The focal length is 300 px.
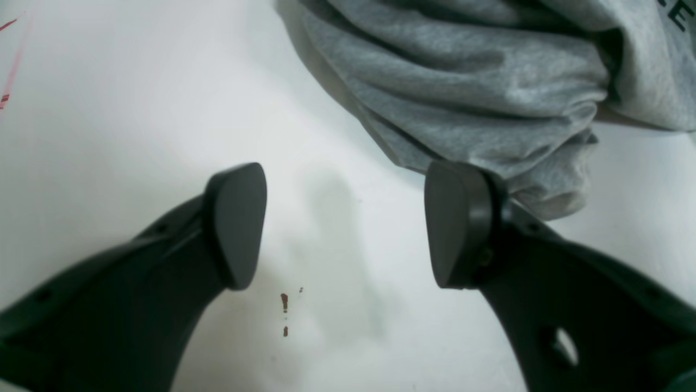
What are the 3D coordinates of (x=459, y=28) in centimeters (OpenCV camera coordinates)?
(5.9, -9.4, 16.2)

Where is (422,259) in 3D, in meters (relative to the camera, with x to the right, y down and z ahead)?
(0.042, 0.037, 0.180)

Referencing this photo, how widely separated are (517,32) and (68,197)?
30.3 cm

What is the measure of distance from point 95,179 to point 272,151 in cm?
12.6

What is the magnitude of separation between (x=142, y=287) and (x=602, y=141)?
10.44 inches

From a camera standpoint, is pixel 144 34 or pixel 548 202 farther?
pixel 144 34

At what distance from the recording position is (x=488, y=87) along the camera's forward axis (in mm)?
158

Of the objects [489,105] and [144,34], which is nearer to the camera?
[489,105]

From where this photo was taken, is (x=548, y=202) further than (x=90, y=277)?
Yes

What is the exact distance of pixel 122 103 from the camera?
22.7 centimetres

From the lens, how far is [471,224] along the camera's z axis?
75 mm

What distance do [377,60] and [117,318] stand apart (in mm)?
172

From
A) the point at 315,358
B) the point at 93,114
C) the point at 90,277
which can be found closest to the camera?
the point at 90,277

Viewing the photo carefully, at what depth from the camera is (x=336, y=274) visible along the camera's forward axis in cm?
17.8

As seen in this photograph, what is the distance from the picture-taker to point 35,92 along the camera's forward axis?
0.768 ft

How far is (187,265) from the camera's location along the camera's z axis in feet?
0.239

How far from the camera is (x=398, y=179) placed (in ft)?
0.644

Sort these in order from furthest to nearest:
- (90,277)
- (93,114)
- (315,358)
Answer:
(93,114) → (315,358) → (90,277)

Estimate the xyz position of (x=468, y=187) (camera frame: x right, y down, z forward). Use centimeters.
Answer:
(3.0, -0.3, 7.8)

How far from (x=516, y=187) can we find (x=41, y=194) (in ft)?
1.052

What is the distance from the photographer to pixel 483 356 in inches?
6.36

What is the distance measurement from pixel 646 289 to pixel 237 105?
23.6 centimetres

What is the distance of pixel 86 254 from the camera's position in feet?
0.616
